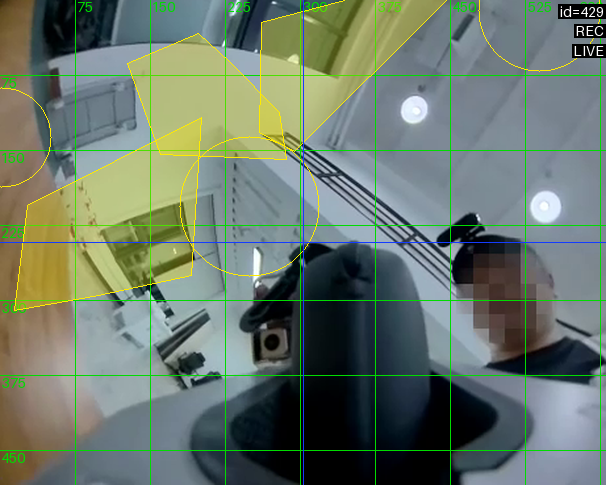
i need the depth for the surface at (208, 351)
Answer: 4.29 meters
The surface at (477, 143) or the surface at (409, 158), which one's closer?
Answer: the surface at (477, 143)
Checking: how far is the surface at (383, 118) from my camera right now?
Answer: 3.22 meters
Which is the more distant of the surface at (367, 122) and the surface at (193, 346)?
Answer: the surface at (193, 346)
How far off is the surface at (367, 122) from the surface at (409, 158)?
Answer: 1.12 meters
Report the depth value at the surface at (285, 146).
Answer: 3.03 meters
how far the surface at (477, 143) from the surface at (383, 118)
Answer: 1.75 meters
